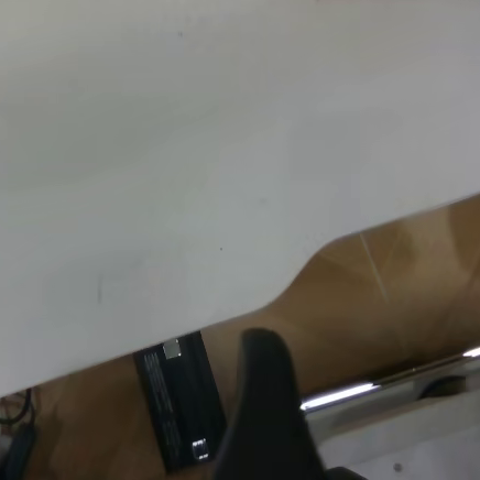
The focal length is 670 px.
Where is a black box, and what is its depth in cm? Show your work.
Location: (178, 397)
Opposite edges: (149, 413), (218, 392)
Apparent span = sqrt((218 - 149)^2 + (413 - 392)^2) = 72 px
Actual span ≈ 10.9 cm
Distance from the camera = focal length * actual span / apparent span = 670 * 10.9 / 72 = 101.4 cm
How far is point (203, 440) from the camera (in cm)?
100.7
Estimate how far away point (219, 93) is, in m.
0.411
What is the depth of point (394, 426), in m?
0.657
